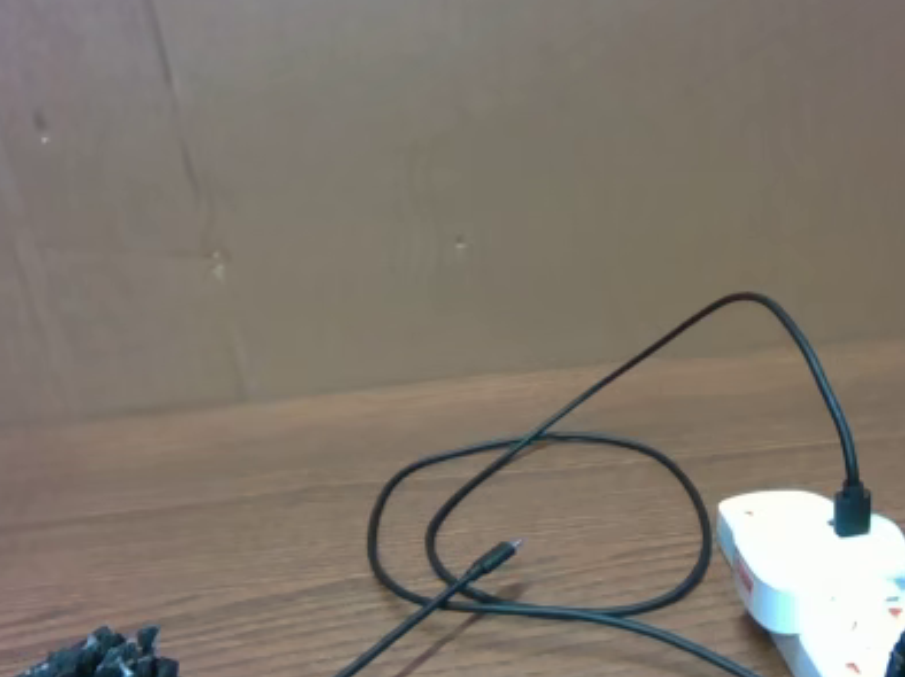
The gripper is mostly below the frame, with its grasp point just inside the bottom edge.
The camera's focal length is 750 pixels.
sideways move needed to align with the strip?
Right 12.2 centimetres.
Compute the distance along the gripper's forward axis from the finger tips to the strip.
17.0 centimetres.
